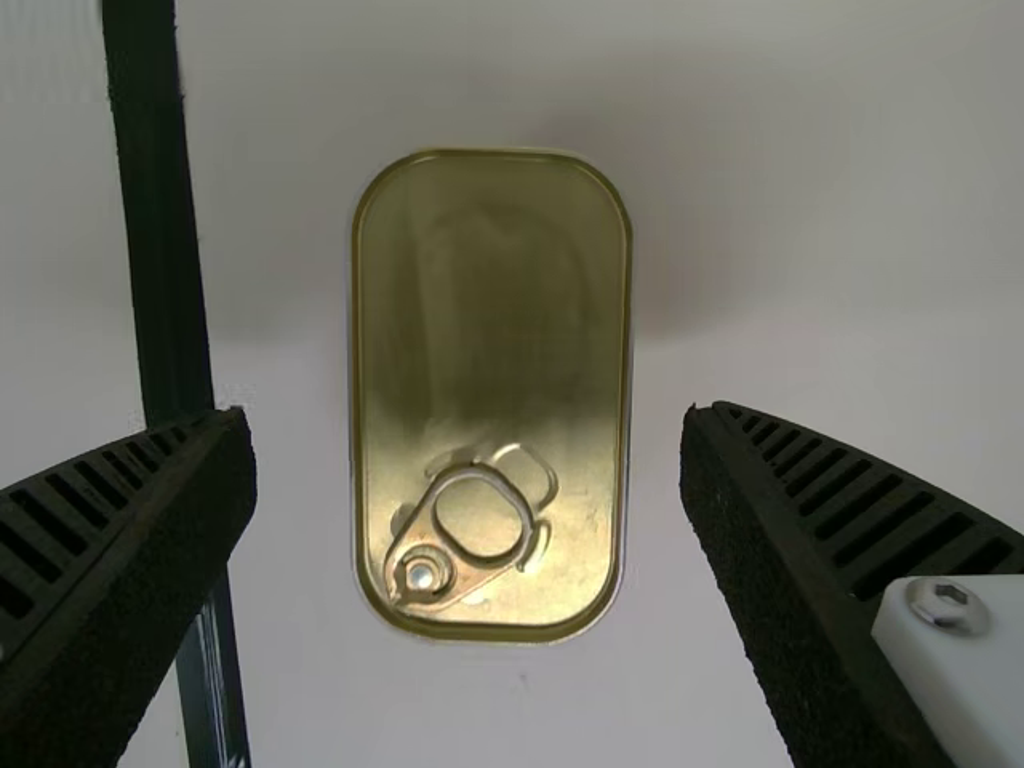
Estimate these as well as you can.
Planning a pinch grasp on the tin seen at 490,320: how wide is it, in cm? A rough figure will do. 6 cm
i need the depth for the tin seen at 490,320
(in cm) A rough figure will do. 12 cm
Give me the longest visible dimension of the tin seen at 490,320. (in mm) 99 mm
